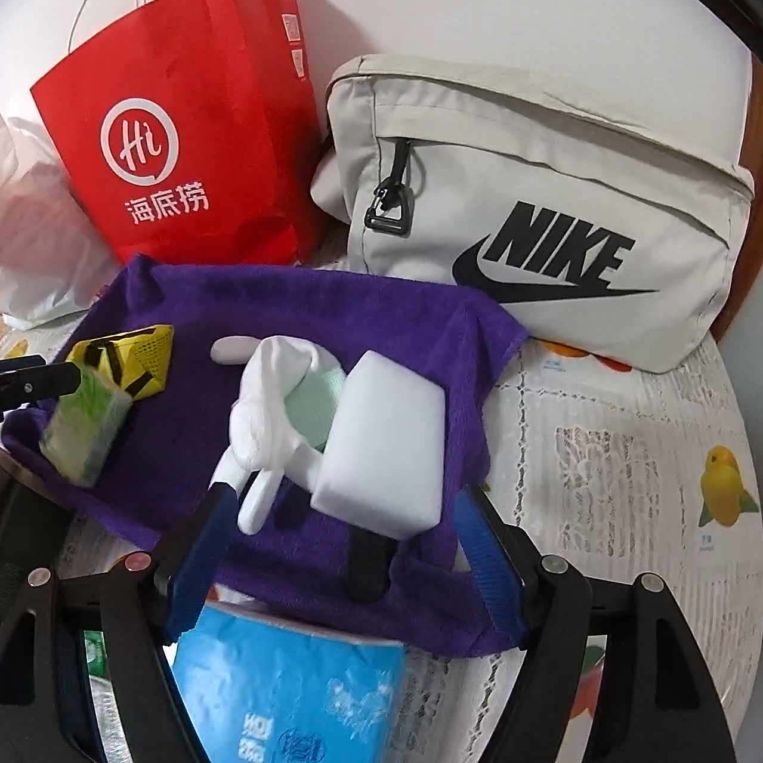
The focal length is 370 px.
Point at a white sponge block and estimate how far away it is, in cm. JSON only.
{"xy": [383, 460], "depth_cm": 15.5}
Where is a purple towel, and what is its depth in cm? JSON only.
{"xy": [453, 336], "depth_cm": 21.4}
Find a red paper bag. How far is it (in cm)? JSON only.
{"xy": [181, 123], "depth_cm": 19.7}
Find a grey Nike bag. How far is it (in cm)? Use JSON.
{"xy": [493, 179], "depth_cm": 17.3}
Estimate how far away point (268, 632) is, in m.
0.109
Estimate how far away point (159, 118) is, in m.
0.192
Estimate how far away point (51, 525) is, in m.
0.179
